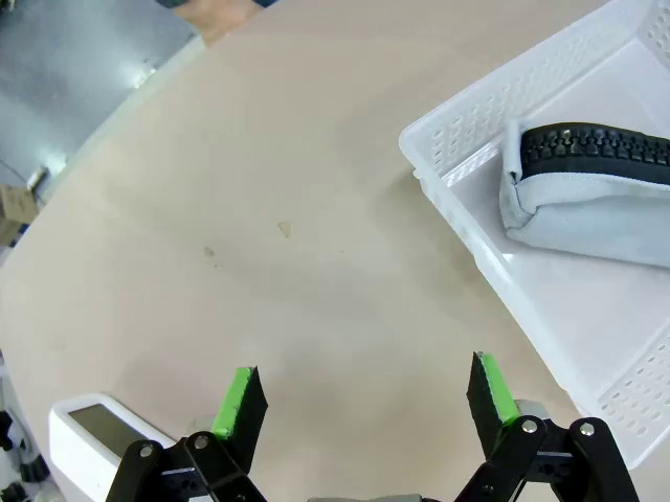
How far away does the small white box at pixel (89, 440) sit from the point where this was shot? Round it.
The distance between the lens and the small white box at pixel (89, 440) is 8 inches.
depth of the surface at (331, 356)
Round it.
The surface at (331, 356) is at a depth of 10 inches.
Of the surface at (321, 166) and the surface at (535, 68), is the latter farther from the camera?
No.
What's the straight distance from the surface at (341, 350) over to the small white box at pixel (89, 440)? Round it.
Taking depth into account, the surface at (341, 350) and the small white box at pixel (89, 440) are 8 inches apart.
